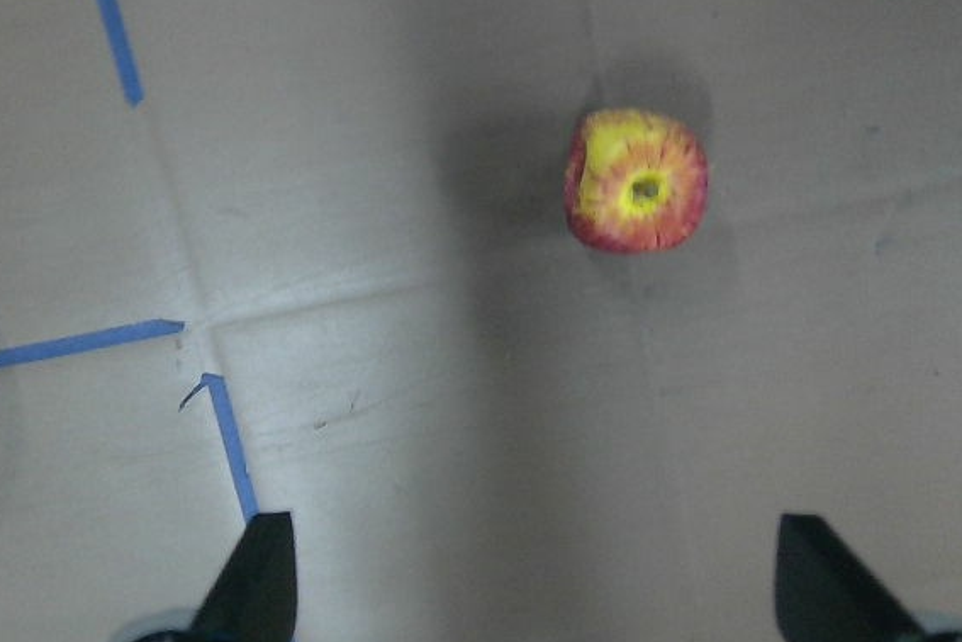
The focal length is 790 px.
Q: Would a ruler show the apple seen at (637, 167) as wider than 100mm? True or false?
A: false
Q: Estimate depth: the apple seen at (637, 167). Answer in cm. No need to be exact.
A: 35
